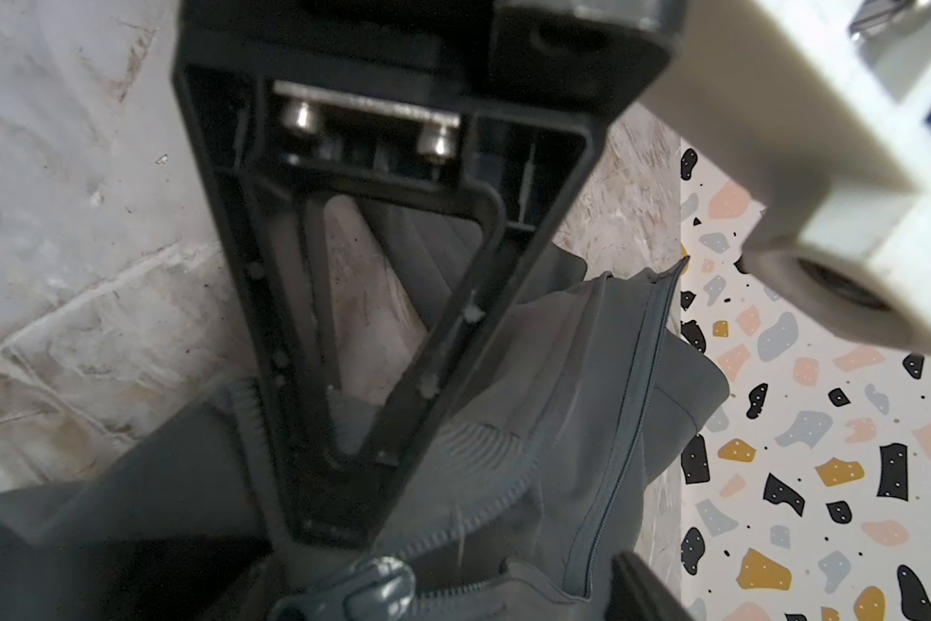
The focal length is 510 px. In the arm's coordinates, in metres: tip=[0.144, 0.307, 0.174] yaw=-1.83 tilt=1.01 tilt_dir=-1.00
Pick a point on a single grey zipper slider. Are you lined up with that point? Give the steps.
Single grey zipper slider: pixel (337, 616)
Going straight down, the gripper lands at: (429, 577)
Offset right in the image ~ -0.017 m
Offset up in the image ~ -0.003 m
Image right, in the arm's axes = (cos(yaw), sin(yaw)) = (cos(-1.83), sin(-1.83)) = (-0.256, -0.967)
Image up, in the arm's axes = (-sin(yaw), cos(yaw)) = (0.967, -0.256)
Move = offset right * image right + offset up * image up = -0.017 * (-0.256, -0.967) + (-0.003) * (0.967, -0.256) = (0.001, 0.017) m
Target = tip + move = (0.144, 0.307) + (0.001, 0.017) = (0.145, 0.324) m
Distance to move = sqrt(0.001**2 + 0.017**2) = 0.017 m
Lined up (within 0.02 m)? 0.017 < 0.02, so yes
